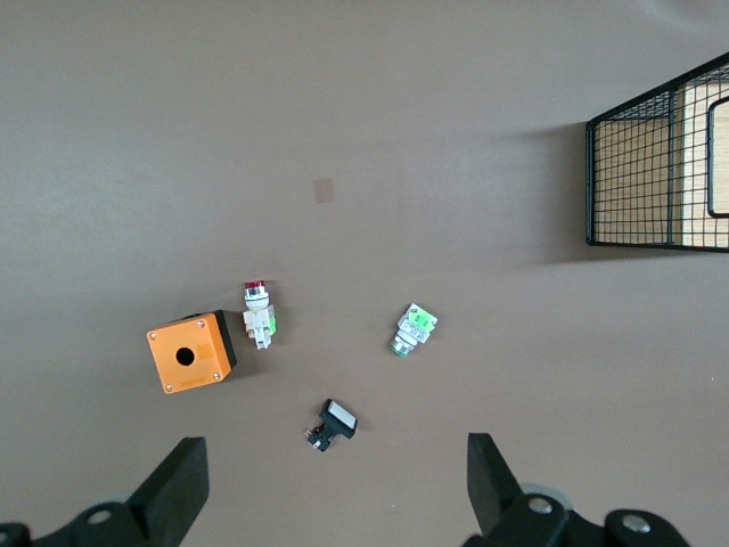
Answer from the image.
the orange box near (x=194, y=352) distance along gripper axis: 34.3 cm
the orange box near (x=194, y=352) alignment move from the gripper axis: left by 19.2 cm, down by 5.4 cm
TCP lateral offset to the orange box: left by 19.2 cm
